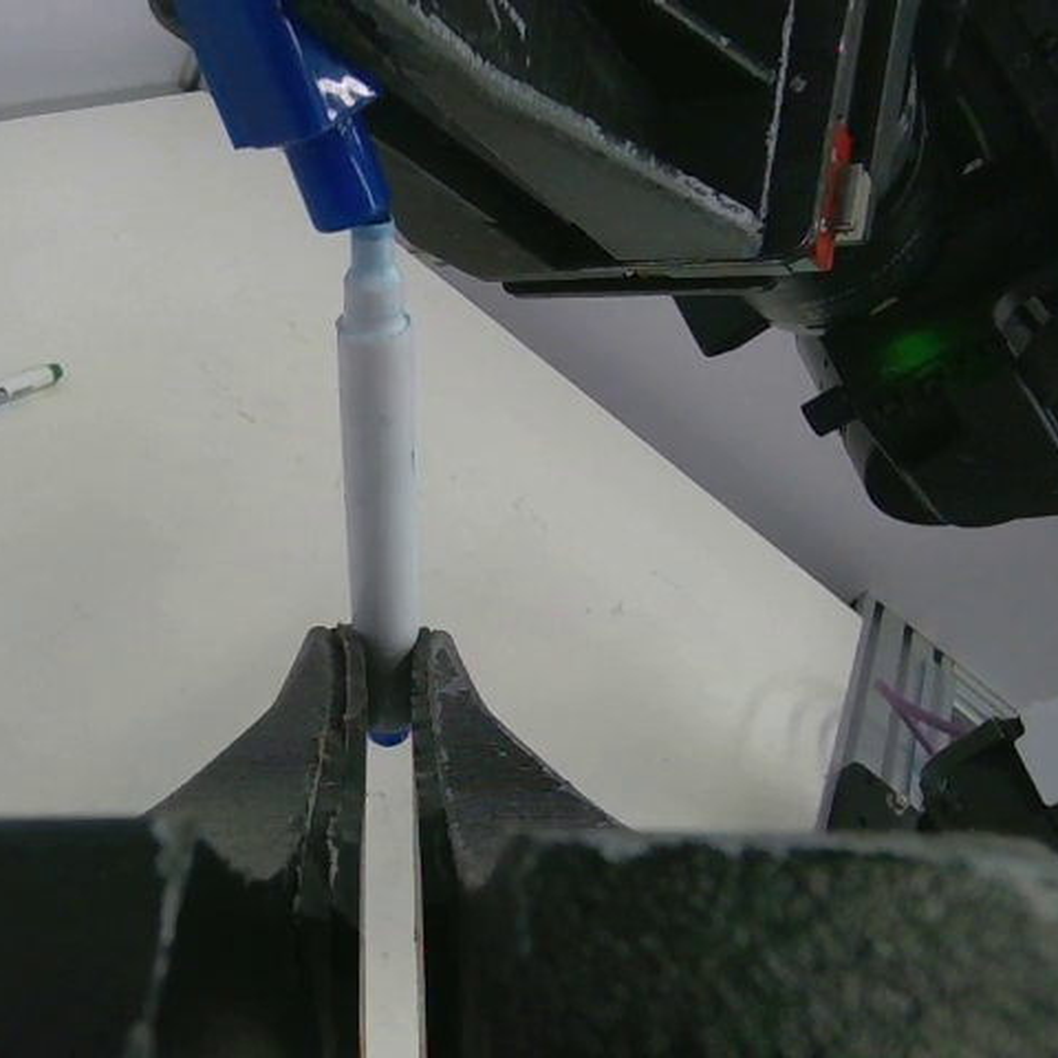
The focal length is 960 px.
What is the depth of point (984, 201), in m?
0.216
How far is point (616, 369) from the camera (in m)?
0.781
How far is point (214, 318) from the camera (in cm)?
61.5
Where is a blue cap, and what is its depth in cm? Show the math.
Pixel: (292, 93)
Opposite edges: (243, 147), (337, 56)
Size in pixels = √((337 - 243)² + (147 - 56)²) = 131 px
Real size ≈ 1.3 cm
Depth = focal length × real size / size in pixels = 960 × 1.3 / 131 = 9.5 cm
